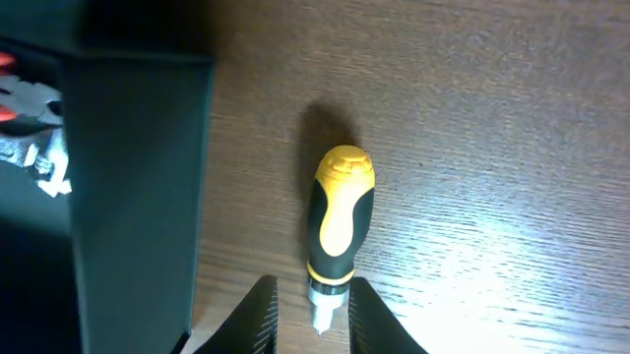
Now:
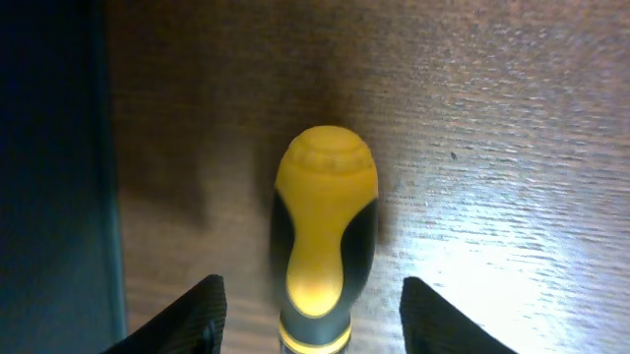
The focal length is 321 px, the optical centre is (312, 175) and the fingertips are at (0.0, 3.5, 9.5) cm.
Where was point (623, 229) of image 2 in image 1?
[522, 214]
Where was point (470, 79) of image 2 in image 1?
[431, 120]
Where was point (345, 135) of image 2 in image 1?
[357, 151]
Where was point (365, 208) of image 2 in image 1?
[367, 194]
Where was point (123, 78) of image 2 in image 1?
[218, 107]
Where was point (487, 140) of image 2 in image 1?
[441, 156]
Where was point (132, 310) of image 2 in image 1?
[202, 261]
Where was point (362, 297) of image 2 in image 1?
[361, 254]
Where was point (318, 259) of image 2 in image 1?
[339, 222]
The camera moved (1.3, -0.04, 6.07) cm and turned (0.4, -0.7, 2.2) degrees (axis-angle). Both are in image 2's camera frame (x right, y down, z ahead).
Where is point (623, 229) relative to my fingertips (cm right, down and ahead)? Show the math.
Same point in image 1: (522, 214)
Lens distortion: small
With the camera's turn undone = (522, 214) rotated by (-0.4, 0.7, -2.2) degrees = (529, 208)
Disparity in x = 529 - 623 = -94 px
Pixels from centre = 529 - 312 = 217 px
Depth = (focal length * move right - pixels from centre * move ahead) / disparity = (321 * 1.3 - 217 * 6.07) / (-94) = (417.3 - 1317.19) / (-94) = -899.89 / (-94) = 9.6 cm
Right of the camera = (x - centre x) * depth / focal length = (623 - 312) * 9.6 / 321 = 9.3 cm
Down from the camera = (y - centre y) * depth / focal length = (229 - 175) * 9.6 / 321 = 1.6 cm
Offset = (right, down, depth) - fingertips = (9.3, 1.6, 9.6) - (0.0, 3.5, 9.5) = (9.3, -1.9, 0.1) cm
Between the fingers? no
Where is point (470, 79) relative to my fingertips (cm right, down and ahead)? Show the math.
Same point in image 1: (431, 120)
Lens distortion: small
With the camera's turn undone = (431, 120) rotated by (-0.4, 0.7, -2.2) degrees = (433, 117)
Disparity in y = 117 - 79 = 38 px
Pixels from centre = 117 - 175 = -58 px
Depth = (focal length * move down - pixels from centre * move ahead) / disparity = (321 * (-0.04) - (-58) * 6.07) / 38 = (-12.84 - (-352.06)) / 38 = 339.22 / 38 = 8.9 cm
Right of the camera = (x - centre x) * depth / focal length = (470 - 312) * 8.9 / 321 = 4.4 cm
Down from the camera = (y - centre y) * depth / focal length = (79 - 175) * 8.9 / 321 = -2.7 cm
Offset = (right, down, depth) - fingertips = (4.4, -2.7, 8.9) - (0.0, 3.5, 9.5) = (4.4, -6.2, -0.6) cm
Between the fingers? no
